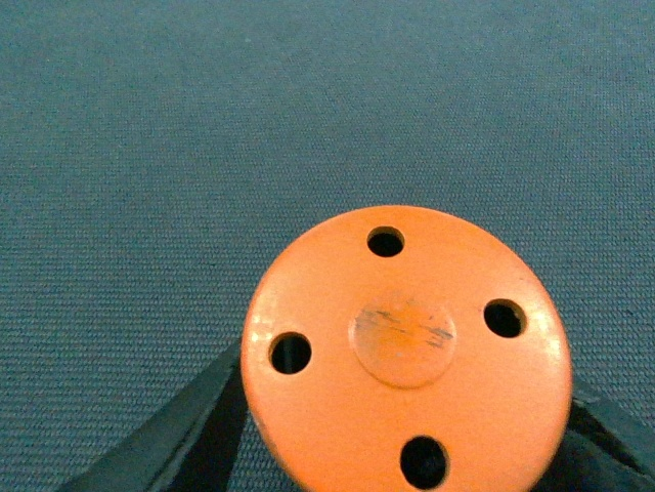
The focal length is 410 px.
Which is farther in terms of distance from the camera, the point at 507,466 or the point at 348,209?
the point at 348,209

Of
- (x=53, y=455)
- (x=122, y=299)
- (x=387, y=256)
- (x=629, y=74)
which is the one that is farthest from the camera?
(x=629, y=74)

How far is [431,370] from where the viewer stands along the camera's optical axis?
6.6 centimetres

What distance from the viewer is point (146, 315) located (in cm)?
14.4

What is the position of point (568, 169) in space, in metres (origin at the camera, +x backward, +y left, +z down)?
(-0.178, -0.101, -0.037)

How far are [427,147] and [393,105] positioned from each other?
0.04 metres

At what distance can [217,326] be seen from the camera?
5.55 inches

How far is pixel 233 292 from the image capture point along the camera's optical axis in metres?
0.15

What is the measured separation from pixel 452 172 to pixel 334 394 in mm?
136

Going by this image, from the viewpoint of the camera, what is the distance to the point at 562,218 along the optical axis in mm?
163

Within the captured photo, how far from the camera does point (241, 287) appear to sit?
14.9 centimetres

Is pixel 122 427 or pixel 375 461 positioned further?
pixel 122 427

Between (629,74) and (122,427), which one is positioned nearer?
(122,427)

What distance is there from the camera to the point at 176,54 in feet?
0.79

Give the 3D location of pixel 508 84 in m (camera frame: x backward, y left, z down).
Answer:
(-0.215, -0.091, -0.090)

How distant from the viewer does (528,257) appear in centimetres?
15.2

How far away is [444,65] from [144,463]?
0.23 meters

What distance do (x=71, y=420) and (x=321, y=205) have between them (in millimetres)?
112

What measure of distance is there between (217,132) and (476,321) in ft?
0.55

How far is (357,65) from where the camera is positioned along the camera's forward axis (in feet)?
0.75

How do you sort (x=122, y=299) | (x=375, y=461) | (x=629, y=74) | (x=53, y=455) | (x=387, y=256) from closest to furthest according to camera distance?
(x=375, y=461) < (x=387, y=256) < (x=53, y=455) < (x=122, y=299) < (x=629, y=74)

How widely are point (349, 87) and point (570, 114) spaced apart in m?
0.11

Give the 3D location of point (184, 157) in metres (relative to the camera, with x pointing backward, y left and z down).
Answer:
(-0.188, 0.069, -0.045)
